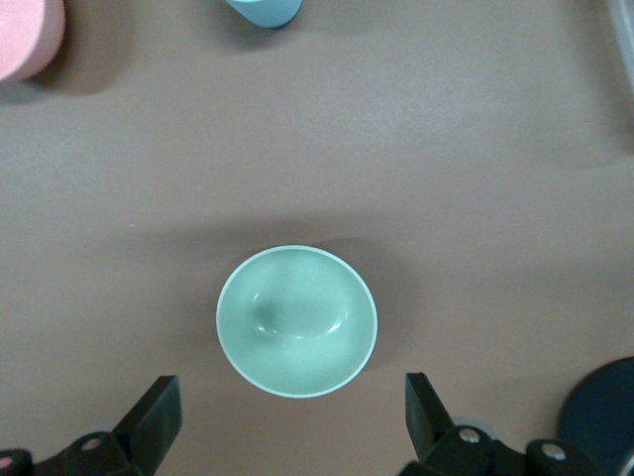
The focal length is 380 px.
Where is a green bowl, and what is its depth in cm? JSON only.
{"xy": [295, 314], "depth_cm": 36.4}
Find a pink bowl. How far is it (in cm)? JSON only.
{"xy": [32, 24], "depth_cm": 32.0}
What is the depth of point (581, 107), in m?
0.316
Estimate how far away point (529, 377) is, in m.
0.362
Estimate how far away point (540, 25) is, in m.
0.307
